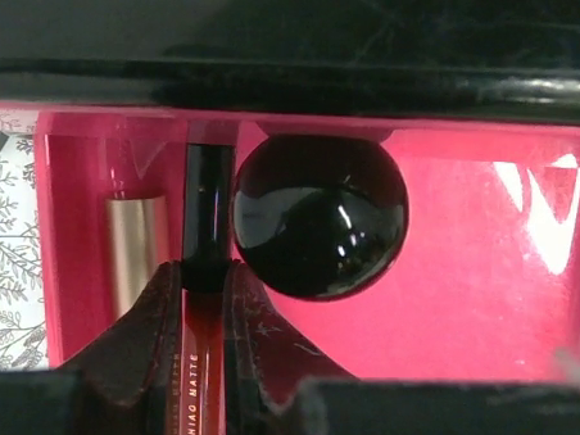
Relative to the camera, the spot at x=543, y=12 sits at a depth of 6.2 centimeters.
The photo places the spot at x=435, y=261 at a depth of 17.7 centimeters.
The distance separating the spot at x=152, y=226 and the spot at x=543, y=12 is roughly 13.3 centimeters.
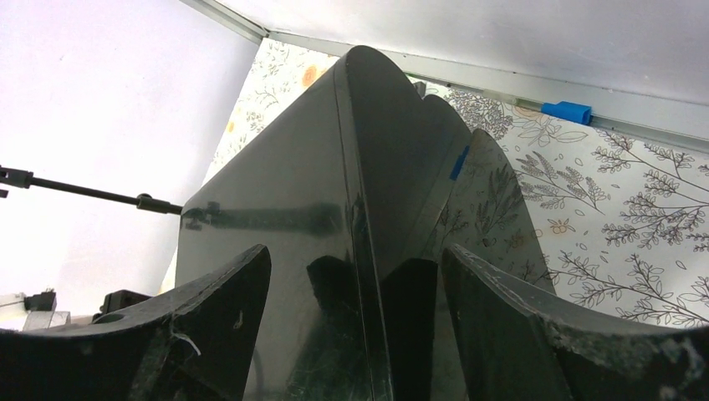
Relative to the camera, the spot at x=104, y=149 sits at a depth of 69.1 centimeters.
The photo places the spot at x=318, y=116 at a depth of 16.3 centimeters.
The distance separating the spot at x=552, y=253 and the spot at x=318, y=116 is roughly 19.6 centimeters.
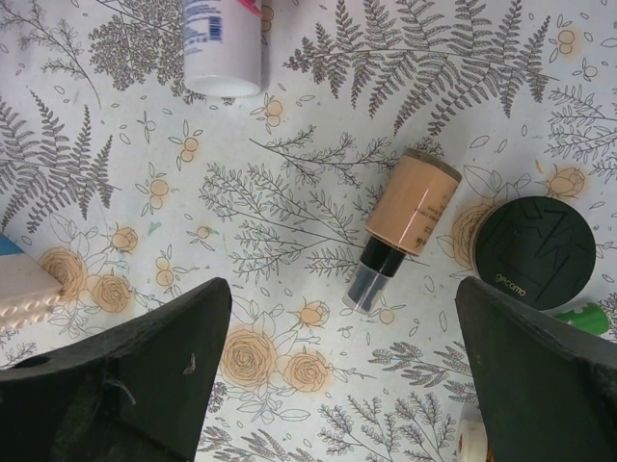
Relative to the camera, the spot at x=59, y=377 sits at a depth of 6.6 centimeters.
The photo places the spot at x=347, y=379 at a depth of 26.7 centimeters.
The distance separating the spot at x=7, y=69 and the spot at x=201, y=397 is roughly 30.7 centimeters.
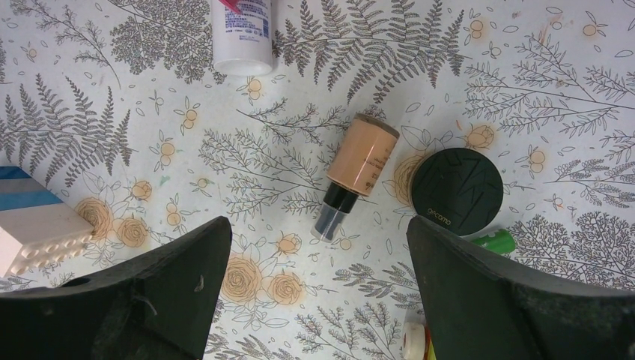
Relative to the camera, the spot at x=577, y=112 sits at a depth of 23.7 centimeters.
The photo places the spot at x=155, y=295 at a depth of 8.2 centimeters.
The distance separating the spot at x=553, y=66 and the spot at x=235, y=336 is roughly 33.4 centimeters.
